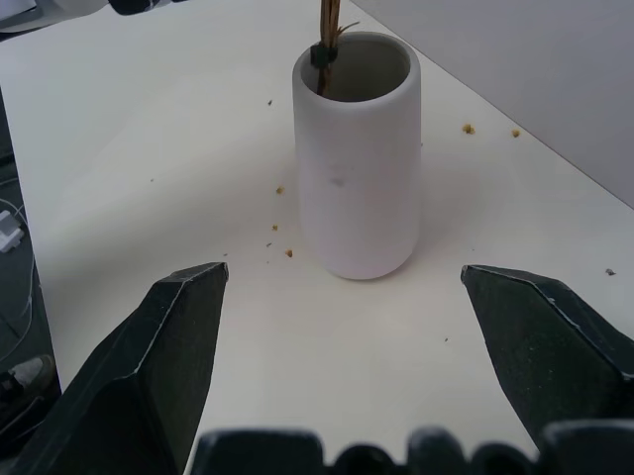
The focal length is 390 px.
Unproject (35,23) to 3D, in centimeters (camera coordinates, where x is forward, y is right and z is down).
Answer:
(17.0, -12.2, -9.4)

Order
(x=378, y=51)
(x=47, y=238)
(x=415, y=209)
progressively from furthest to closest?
(x=47, y=238), (x=415, y=209), (x=378, y=51)

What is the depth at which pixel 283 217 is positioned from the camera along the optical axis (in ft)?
1.039

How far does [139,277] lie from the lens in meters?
0.297

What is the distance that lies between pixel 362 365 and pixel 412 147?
13.7cm

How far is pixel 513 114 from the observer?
0.358 meters

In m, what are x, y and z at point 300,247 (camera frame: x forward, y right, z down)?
(0.300, -0.009, 0.008)

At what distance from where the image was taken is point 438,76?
1.321ft

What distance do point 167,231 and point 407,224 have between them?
0.626 feet

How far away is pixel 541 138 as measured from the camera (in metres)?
0.342

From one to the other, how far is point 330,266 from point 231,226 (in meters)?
0.092

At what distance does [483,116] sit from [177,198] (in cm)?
29.1

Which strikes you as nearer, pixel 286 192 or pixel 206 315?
pixel 206 315

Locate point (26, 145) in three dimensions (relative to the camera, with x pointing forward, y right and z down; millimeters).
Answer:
(392, -290, -93)

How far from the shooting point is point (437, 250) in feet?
0.953

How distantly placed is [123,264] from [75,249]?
1.89 inches

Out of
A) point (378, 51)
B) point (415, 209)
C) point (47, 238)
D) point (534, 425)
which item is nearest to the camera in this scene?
point (534, 425)

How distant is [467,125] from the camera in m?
0.362

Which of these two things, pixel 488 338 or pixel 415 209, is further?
pixel 415 209

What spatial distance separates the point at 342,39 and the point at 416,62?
4.0 centimetres

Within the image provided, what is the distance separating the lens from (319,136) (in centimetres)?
19.0

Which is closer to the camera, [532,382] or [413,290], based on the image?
[532,382]

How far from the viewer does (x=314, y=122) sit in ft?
0.613
